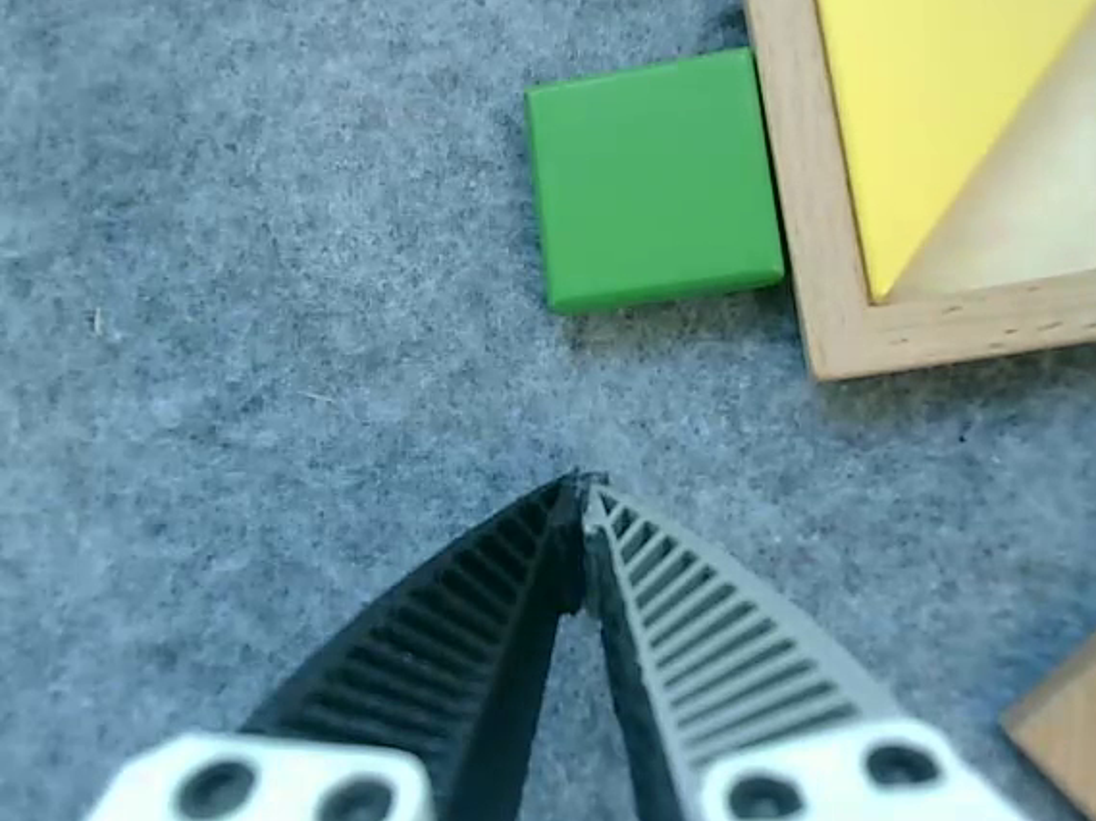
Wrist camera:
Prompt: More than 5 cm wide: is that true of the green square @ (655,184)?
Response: Nope.

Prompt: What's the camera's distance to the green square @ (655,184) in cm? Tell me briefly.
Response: Approximately 12.3 cm.

